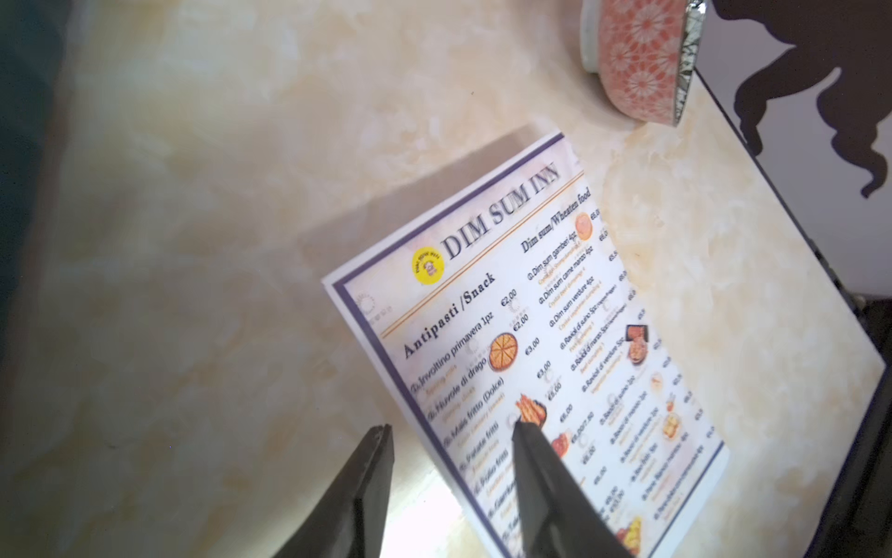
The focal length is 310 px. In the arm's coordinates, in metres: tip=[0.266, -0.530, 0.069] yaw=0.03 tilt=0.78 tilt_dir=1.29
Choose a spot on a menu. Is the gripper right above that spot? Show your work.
Menu: pixel (494, 310)
Where the gripper would land: (416, 417)
Offset right in the image: about 0.033 m
Offset up in the image: about 0.045 m
Image right, in the arm's axes = (cos(yaw), sin(yaw)) = (cos(0.03), sin(0.03)) = (1.000, 0.030)
Image up, in the arm's axes = (-sin(yaw), cos(yaw)) = (-0.030, 1.000)
Move = offset right * image right + offset up * image up = 0.033 * (1.000, 0.030) + 0.045 * (-0.030, 1.000) = (0.032, 0.046) m
New position = tip + move = (0.266, -0.530) + (0.032, 0.046) = (0.298, -0.484) m
Distance to move = sqrt(0.032^2 + 0.046^2) = 0.056 m
Lined up (within 0.02 m)? 0.056 >= 0.02, so no
